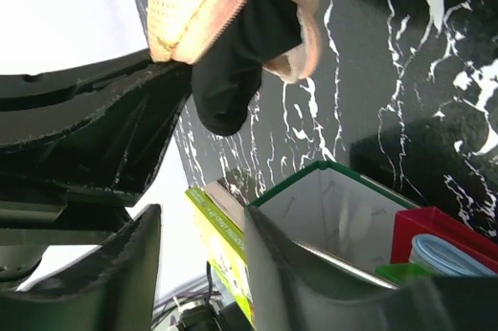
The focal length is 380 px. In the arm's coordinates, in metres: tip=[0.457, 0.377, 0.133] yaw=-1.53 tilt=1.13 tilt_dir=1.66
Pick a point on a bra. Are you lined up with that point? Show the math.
Bra: pixel (229, 68)
Spot straight below the gripper: (422, 118)
Error right in the image ≈ -0.021 m
Error up in the image ≈ 0.049 m
Image right, in the arm's axes = (cos(yaw), sin(yaw)) = (cos(-1.53), sin(-1.53)) = (0.041, -0.999)
Image up, in the arm's axes = (-sin(yaw), cos(yaw)) = (0.999, 0.041)
Move = error right × image right + error up × image up = -0.021 × (0.041, -0.999) + 0.049 × (0.999, 0.041) = (0.048, 0.023) m
Goal = tip + move = (0.457, 0.377) + (0.048, 0.023) = (0.505, 0.400) m
Length of the move = √(0.048² + 0.023²) = 0.053 m
Lined up (within 0.02 m)? 0.053 ≥ 0.02, so no
